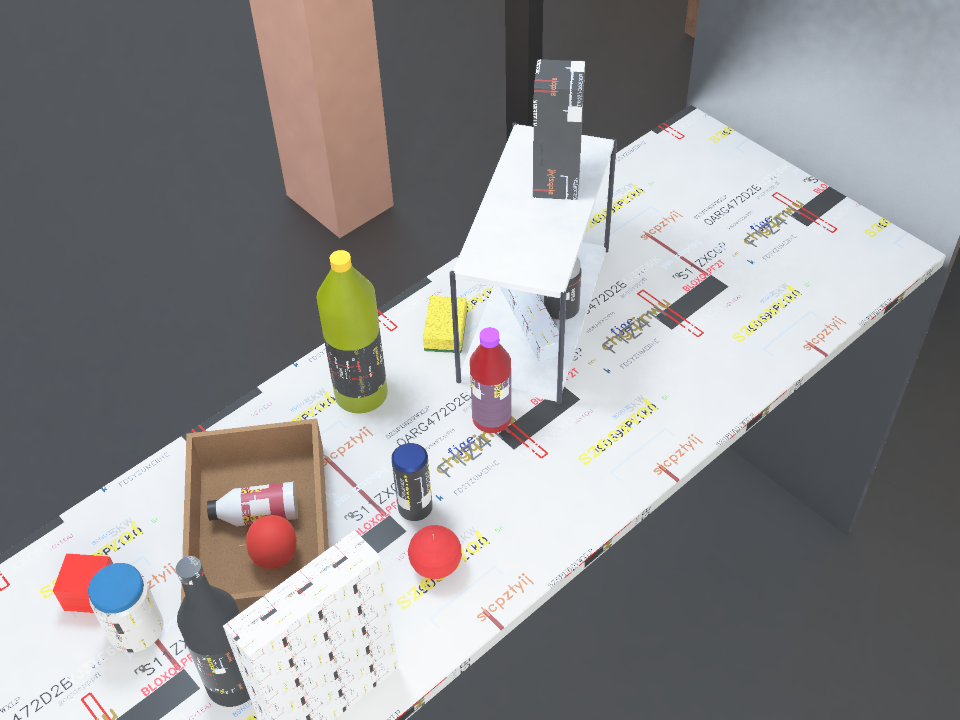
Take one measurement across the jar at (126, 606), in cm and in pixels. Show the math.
Real span ≈ 7.5 cm
Edges: (99, 620), (151, 594)
Span in the image = sqrt((151 - 99)^2 + (620 - 594)^2) = 58 px
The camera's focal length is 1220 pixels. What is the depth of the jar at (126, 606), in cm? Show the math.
Depth = focal length * real span / span in the image = 1220 * 7.5 / 58 = 157.8 cm
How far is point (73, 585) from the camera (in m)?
1.72
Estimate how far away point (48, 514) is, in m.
2.96
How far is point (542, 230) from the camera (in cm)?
187.8
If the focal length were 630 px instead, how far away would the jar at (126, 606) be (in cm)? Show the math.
Depth = focal length * real span / span in the image = 630 * 7.5 / 58 = 81.5 cm
